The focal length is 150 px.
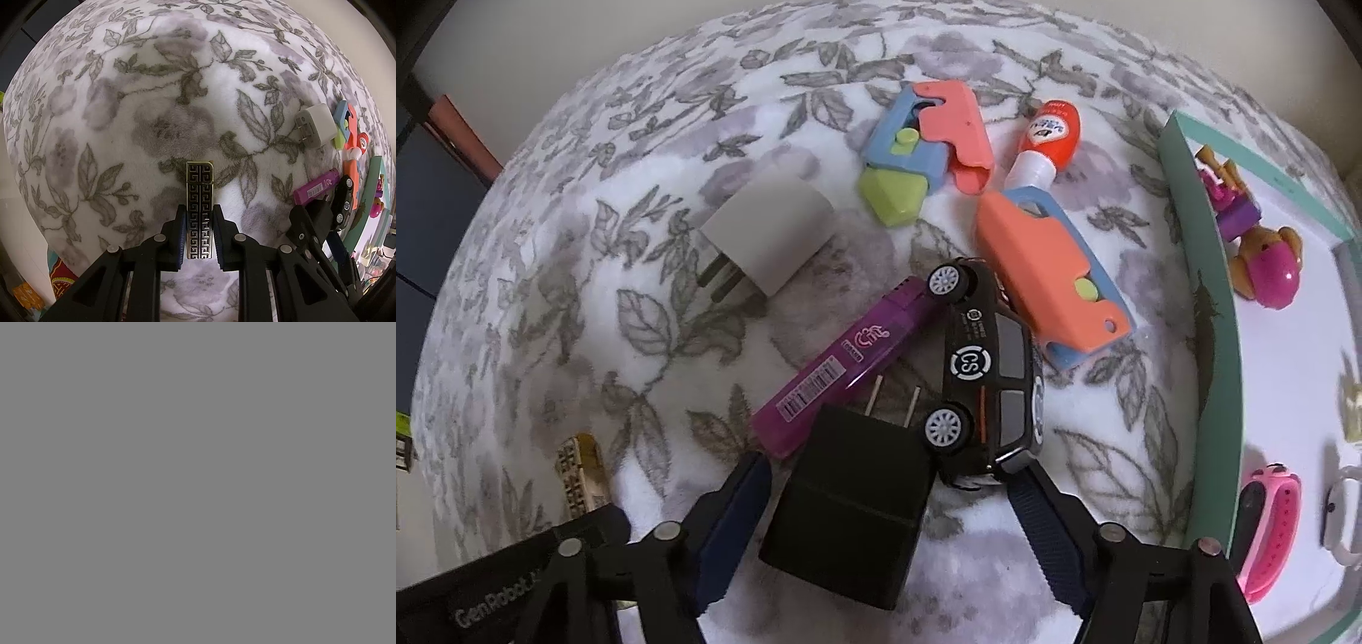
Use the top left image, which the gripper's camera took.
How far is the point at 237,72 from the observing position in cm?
13.1

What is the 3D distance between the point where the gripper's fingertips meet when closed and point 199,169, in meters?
0.040

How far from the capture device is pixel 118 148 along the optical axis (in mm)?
122

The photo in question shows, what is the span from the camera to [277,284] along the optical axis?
0.166ft

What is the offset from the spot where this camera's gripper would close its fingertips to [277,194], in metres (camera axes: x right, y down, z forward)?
(0.078, -0.011, 0.001)

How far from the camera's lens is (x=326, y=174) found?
12.9cm

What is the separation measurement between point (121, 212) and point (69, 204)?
6.9 centimetres

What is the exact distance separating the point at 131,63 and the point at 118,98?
4.7 cm

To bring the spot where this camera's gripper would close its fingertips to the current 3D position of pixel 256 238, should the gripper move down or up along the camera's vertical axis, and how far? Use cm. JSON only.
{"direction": "down", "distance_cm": 3.1}

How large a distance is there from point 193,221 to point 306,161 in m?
0.134

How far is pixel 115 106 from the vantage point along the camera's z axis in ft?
0.402

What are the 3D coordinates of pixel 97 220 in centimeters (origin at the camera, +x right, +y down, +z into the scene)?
(-9.8, 4.9, 12.0)

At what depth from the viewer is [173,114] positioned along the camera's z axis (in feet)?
0.414

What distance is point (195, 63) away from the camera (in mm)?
128

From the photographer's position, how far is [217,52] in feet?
0.425

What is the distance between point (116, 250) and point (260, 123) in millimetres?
150

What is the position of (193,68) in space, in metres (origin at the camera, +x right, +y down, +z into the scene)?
(-0.004, -0.101, 0.128)

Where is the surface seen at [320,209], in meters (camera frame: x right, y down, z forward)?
(0.122, 0.039, 0.112)

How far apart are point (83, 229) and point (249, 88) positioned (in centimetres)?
22.6

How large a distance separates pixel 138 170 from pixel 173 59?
118 mm

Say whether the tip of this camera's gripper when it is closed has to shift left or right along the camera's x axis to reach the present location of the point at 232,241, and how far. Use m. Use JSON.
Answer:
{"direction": "right", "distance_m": 0.019}

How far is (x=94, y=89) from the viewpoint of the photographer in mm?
121
